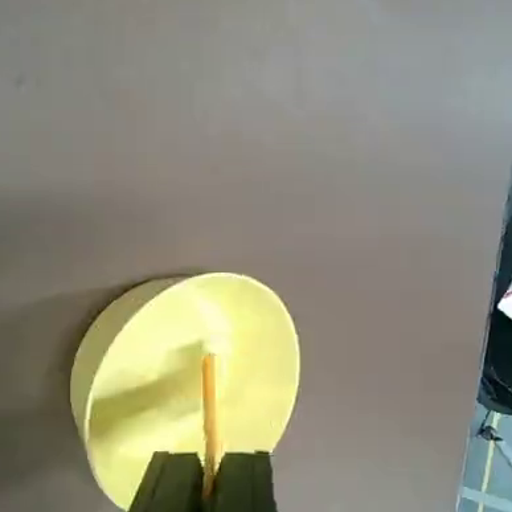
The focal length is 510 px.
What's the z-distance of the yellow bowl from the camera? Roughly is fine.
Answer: 26 cm
